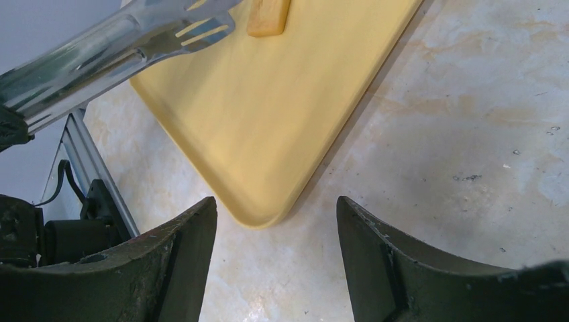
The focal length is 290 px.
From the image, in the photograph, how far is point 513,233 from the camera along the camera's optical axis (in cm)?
12.4

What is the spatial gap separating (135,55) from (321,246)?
18.1cm

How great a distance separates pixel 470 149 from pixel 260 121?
0.14 m

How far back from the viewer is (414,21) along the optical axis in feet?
0.53

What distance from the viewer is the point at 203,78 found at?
0.910ft

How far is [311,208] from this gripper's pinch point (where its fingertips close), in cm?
4.7

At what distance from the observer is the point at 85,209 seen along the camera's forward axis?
1.331 feet

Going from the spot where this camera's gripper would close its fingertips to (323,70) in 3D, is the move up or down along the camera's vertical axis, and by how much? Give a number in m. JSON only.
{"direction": "up", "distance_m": 0.082}

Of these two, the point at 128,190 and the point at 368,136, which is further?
the point at 128,190

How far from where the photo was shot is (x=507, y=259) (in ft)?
0.41

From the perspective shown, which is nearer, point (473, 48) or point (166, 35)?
point (473, 48)

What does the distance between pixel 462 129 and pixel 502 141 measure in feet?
0.06

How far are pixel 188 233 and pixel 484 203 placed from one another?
130 mm

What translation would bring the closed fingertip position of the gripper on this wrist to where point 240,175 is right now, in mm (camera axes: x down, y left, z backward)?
(-11, 31, -81)

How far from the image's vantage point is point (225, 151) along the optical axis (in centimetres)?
24.5

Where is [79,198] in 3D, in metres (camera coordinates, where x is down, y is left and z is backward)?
(0.054, 0.307, -0.429)

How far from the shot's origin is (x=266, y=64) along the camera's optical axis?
0.23m

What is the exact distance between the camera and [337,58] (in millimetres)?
186

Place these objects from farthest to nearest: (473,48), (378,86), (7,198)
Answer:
(7,198) → (378,86) → (473,48)

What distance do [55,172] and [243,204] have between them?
507 mm

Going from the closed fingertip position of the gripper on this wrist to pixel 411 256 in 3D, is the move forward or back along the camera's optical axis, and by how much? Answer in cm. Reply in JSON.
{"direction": "back", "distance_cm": 7.3}

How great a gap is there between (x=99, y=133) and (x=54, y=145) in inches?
7.63

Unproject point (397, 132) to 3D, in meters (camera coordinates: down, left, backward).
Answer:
(-0.017, -0.062, -0.160)

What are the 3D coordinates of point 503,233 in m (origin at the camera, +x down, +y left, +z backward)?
(0.031, -0.097, -0.127)

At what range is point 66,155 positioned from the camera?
51.4cm

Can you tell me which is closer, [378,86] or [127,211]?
[378,86]

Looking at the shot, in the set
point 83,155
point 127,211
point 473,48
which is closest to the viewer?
point 473,48
